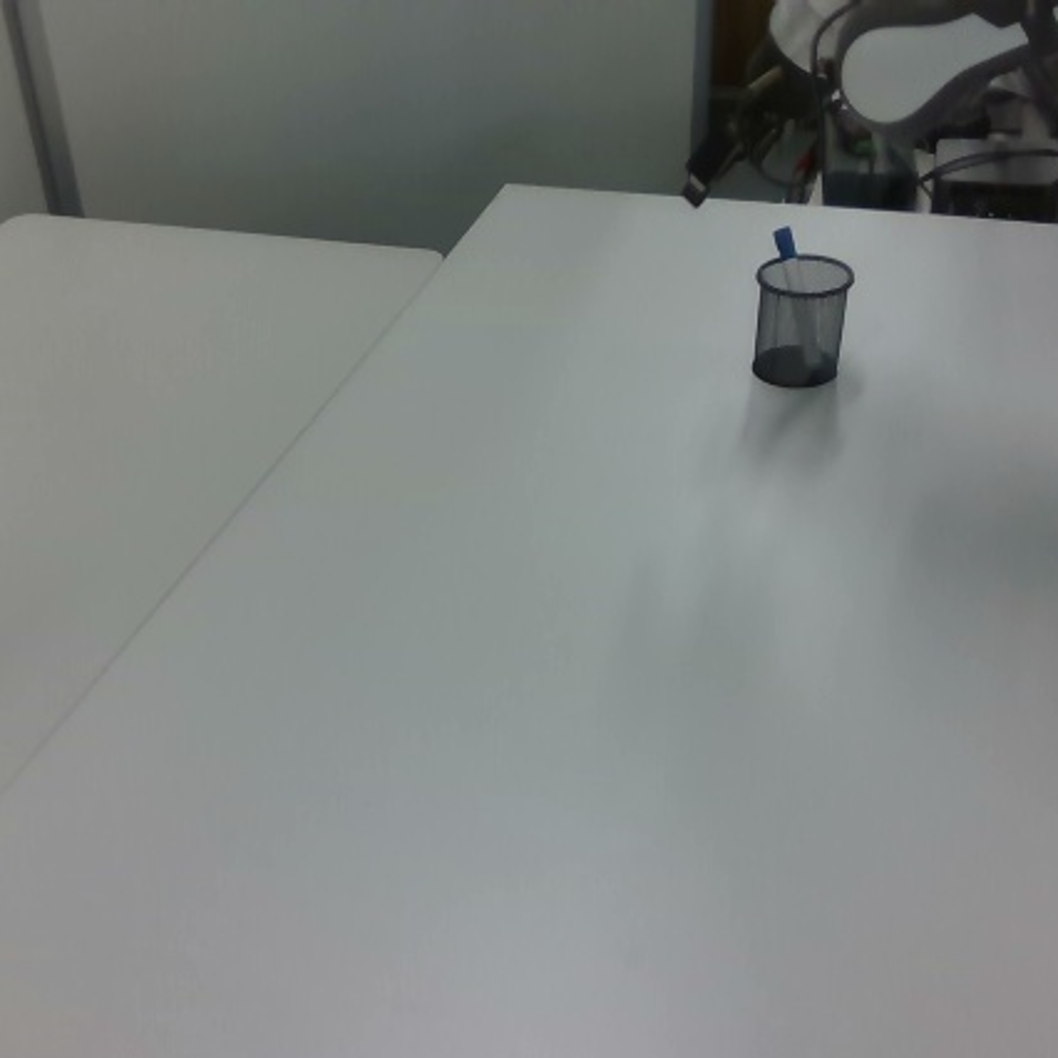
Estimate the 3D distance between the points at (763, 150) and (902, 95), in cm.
32.4
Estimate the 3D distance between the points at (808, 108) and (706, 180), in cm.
9.9
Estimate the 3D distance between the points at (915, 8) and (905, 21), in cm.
1.0
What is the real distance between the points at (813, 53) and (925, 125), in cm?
15.3
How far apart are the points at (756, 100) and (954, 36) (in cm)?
24.9
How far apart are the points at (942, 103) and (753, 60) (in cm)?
23.6
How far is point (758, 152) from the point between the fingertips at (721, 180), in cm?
4.6
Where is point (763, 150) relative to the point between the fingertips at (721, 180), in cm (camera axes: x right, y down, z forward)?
3.9, -2.8, 0.4
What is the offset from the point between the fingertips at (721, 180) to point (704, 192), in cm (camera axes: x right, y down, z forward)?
-2.4, 2.3, -4.2
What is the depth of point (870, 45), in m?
1.059
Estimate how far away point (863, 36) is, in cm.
106.4
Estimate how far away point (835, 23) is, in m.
1.164
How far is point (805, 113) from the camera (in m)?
1.253
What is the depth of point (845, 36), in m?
1.083
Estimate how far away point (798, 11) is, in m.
1.179
